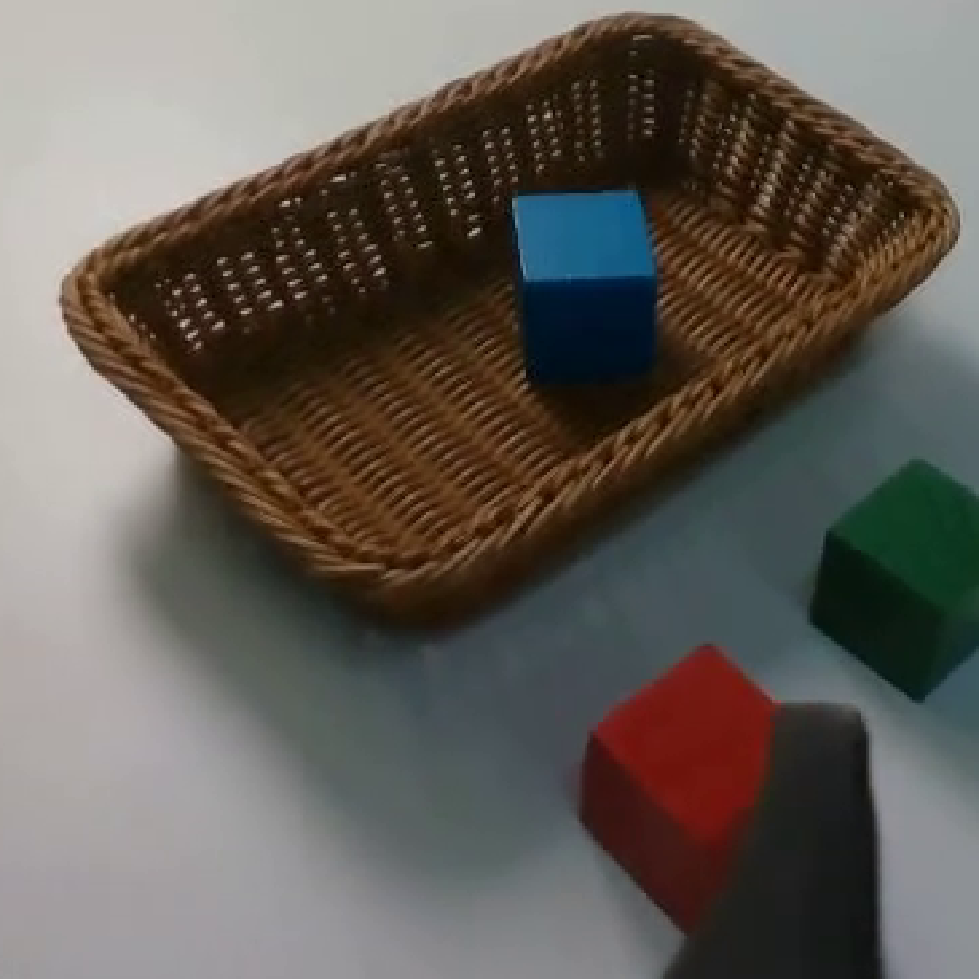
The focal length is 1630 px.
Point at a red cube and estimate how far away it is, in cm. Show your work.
Position in the image: (682, 779)
Edge pixels: (615, 857), (770, 701)
Size in pixels = sqrt((770 - 615)**2 + (857 - 701)**2) = 220 px
Actual size ~ 6.7 cm
Distance = focal length * actual size / size in pixels = 1630 * 6.7 / 220 = 49.6 cm
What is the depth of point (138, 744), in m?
0.514
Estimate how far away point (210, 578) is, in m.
0.563
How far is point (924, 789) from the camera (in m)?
0.531
